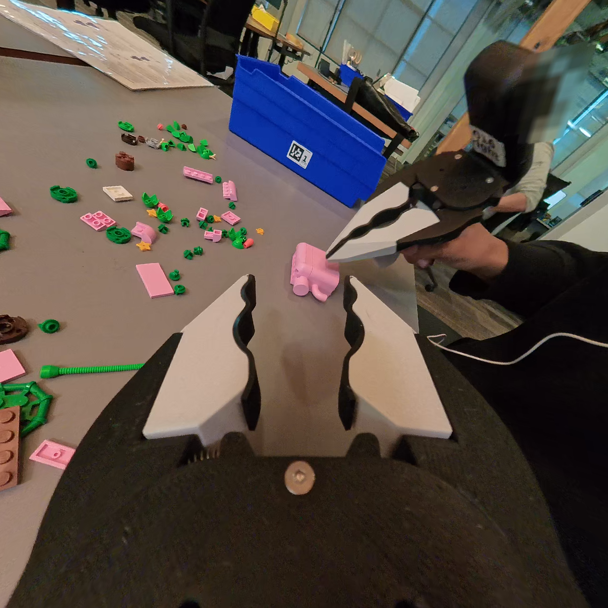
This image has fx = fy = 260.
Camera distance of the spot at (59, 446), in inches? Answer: Somewhere near 4.6 in.
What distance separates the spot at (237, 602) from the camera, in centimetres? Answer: It's roughly 3.7 cm from the lens.
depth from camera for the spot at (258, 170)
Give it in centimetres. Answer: Roughly 41.0 cm.
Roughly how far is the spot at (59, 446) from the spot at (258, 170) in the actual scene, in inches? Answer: It comes to 16.0 in.
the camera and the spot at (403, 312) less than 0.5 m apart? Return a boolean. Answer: true
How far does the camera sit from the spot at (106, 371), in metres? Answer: Close to 0.144 m.
